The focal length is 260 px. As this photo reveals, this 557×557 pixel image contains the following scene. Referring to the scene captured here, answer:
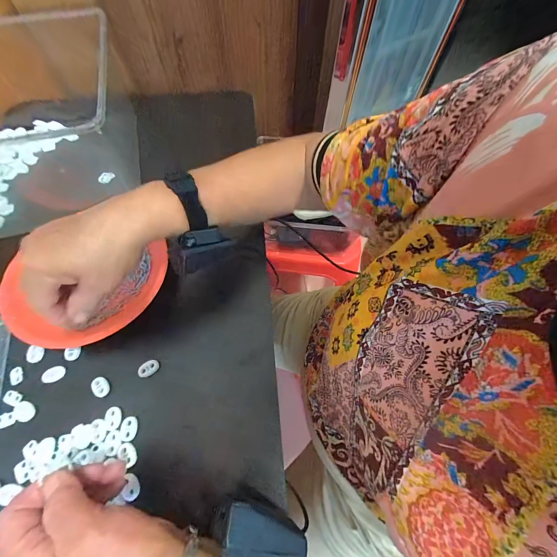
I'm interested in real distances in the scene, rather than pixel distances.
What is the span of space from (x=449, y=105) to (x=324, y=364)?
0.935 ft

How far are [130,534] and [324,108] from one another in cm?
97.6

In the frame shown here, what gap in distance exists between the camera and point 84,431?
0.266m

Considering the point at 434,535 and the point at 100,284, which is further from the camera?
the point at 100,284

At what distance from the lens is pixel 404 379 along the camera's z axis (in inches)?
8.14

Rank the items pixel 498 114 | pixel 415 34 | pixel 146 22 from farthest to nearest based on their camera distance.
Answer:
pixel 415 34
pixel 146 22
pixel 498 114

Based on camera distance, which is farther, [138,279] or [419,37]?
[419,37]

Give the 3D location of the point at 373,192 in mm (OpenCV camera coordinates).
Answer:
(87, -79, 235)

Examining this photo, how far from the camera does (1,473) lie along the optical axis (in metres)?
0.251

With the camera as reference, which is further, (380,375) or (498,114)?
(380,375)

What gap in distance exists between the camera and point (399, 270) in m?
0.238

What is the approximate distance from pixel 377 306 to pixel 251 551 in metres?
0.206

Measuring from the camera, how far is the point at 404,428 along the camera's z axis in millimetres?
201

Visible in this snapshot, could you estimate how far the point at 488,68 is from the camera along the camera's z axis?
0.161 m

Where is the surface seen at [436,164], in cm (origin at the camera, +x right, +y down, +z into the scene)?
(11.2, -8.1, 18.2)

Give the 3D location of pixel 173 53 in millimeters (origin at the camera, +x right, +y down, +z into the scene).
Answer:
(-214, -460, 526)

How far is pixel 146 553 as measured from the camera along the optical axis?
0.165 meters

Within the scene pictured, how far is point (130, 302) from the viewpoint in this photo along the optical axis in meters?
0.332

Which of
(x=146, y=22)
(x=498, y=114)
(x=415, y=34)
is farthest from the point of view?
(x=415, y=34)

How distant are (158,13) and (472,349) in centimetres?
70.6

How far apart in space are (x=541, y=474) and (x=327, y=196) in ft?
0.829

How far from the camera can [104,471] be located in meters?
0.215

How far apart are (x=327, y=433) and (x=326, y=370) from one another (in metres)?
0.084
